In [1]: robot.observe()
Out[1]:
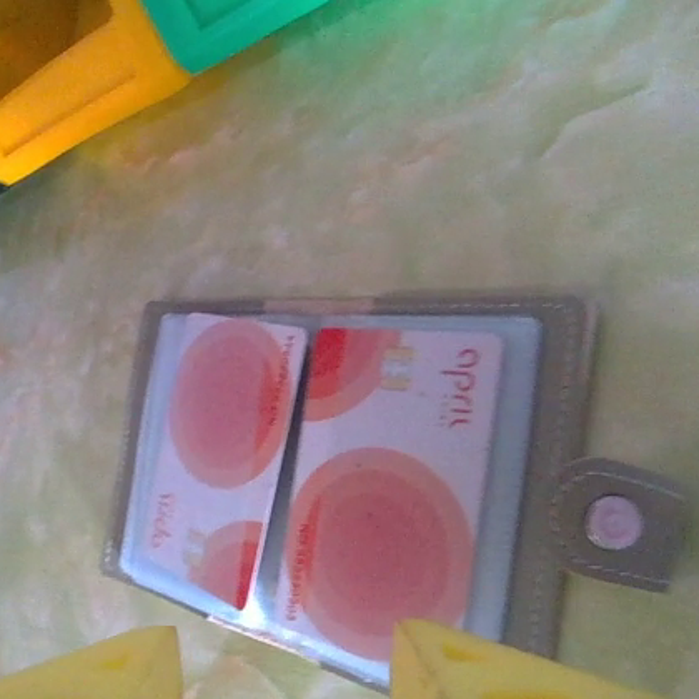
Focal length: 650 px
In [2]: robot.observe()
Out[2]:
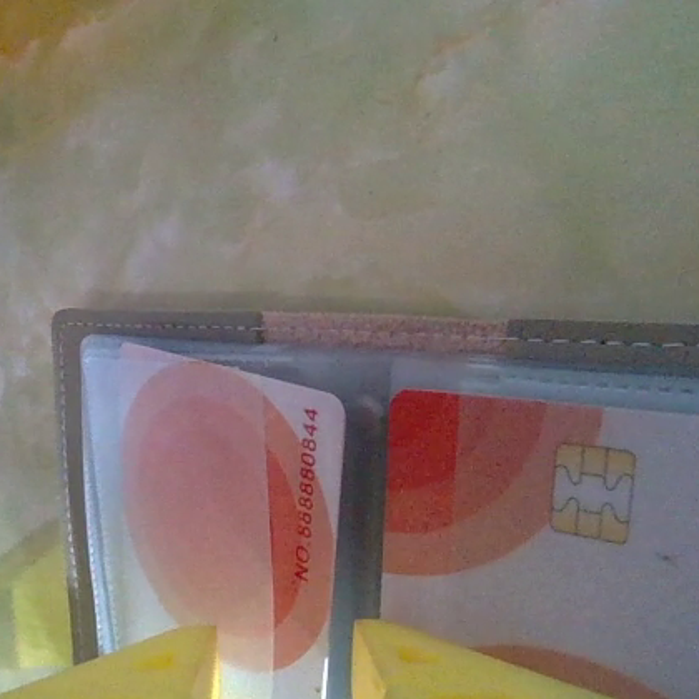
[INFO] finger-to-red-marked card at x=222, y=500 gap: 3.0 centimeters
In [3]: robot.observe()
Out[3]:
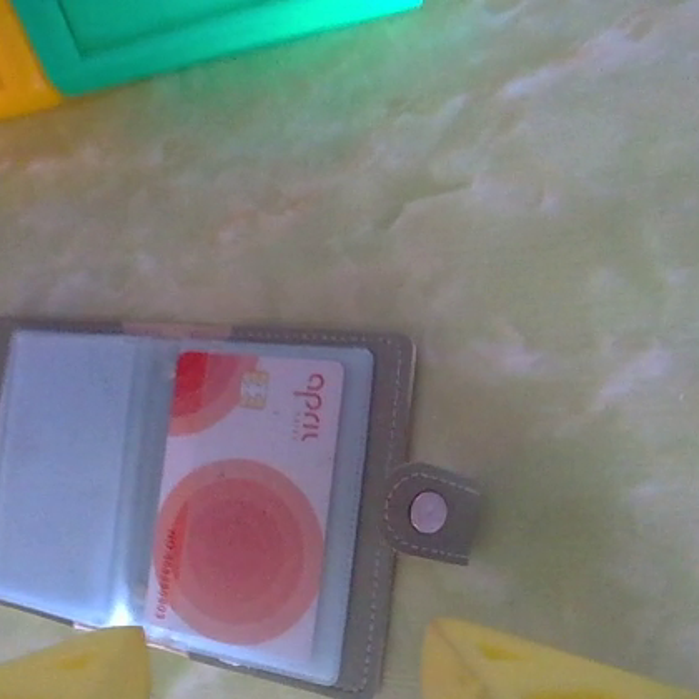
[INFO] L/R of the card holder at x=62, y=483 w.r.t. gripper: left
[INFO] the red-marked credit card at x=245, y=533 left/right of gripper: left
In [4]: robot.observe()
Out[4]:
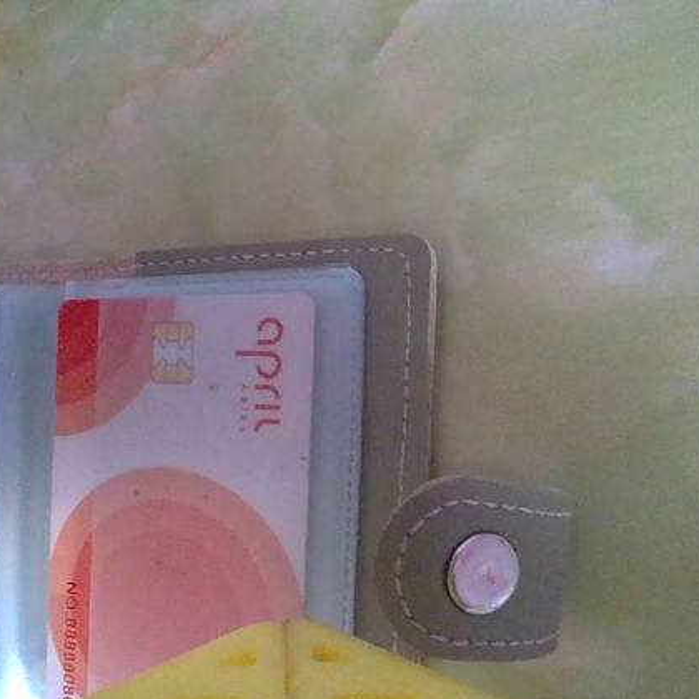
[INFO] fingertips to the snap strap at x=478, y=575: right 2.2 centimeters, up 2.1 centimeters and back 0.8 centimeters
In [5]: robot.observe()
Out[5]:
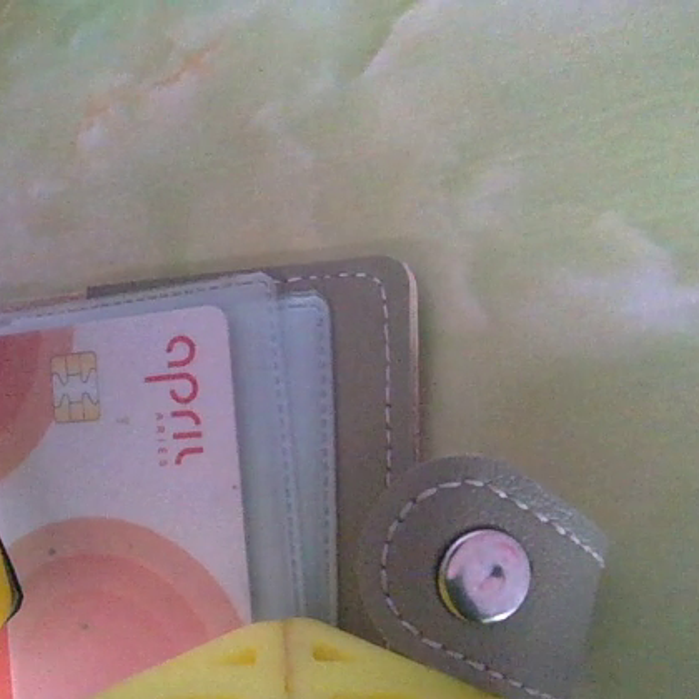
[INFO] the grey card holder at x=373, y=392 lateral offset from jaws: right 1.2 centimeters
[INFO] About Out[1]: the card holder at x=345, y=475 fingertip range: 8.6 centimeters
